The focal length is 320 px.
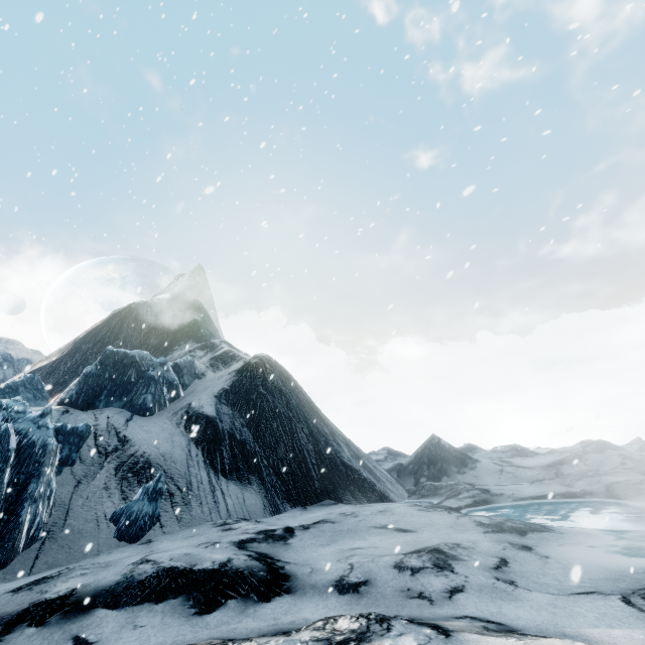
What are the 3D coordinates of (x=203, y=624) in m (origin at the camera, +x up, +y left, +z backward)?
(-4.54, 1.80, -4.86)

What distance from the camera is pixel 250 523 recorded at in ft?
36.9

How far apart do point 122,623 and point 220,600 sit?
1.44 meters

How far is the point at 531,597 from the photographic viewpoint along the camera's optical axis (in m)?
4.77

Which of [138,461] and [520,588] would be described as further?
[138,461]

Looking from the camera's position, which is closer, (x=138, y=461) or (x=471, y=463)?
(x=138, y=461)

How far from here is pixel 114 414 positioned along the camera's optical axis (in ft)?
56.1

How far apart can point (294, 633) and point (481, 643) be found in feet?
7.10

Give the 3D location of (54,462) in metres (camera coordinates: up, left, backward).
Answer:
(-5.23, 10.03, -12.09)

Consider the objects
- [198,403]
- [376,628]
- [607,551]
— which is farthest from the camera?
[198,403]

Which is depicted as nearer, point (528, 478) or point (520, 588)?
point (520, 588)

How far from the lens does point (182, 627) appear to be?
4758 millimetres

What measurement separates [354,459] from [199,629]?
16.9 m

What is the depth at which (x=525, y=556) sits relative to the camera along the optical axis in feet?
22.2

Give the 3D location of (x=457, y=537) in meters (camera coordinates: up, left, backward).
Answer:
(-5.59, -3.50, -8.38)

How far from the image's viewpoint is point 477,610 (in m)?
4.46

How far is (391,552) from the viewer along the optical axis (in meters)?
7.26

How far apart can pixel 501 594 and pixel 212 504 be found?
1124 centimetres

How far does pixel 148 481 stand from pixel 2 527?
4.38 m

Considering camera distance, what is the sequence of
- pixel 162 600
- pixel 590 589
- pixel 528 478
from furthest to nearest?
pixel 528 478, pixel 162 600, pixel 590 589

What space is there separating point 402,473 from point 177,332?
92.1 ft

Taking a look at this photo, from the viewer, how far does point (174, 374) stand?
2158cm

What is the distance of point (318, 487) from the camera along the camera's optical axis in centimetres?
1706
